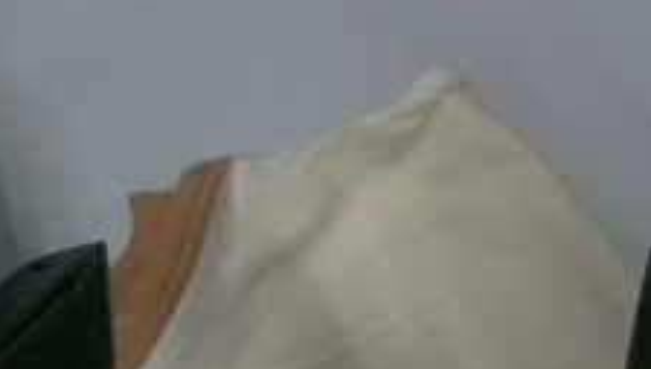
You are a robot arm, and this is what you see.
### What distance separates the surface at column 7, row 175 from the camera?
0.196 metres

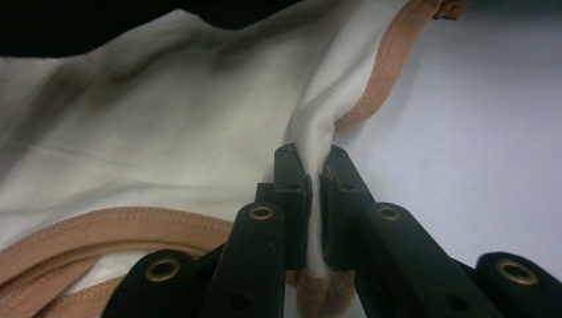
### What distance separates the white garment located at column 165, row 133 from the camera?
0.117 metres

